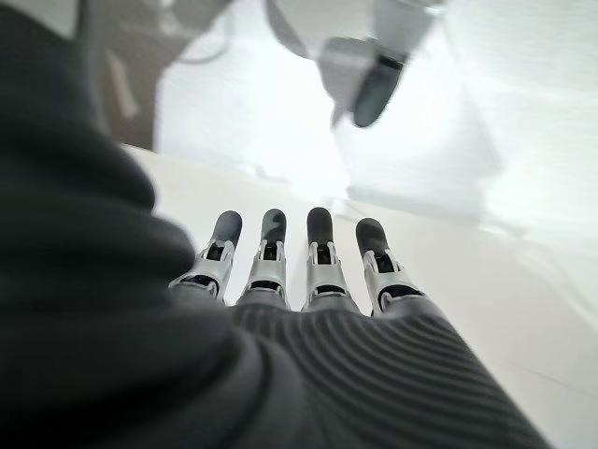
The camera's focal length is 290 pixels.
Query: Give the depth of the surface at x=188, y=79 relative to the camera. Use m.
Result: 0.603 m.
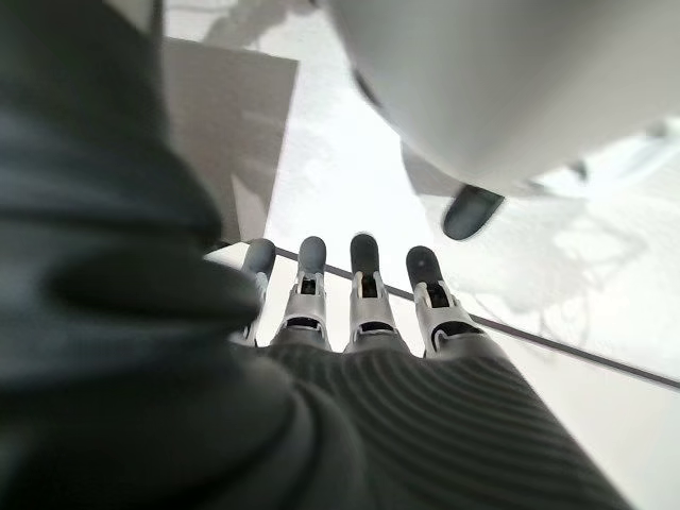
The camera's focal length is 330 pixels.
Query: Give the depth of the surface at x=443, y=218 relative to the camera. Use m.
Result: 0.537 m.
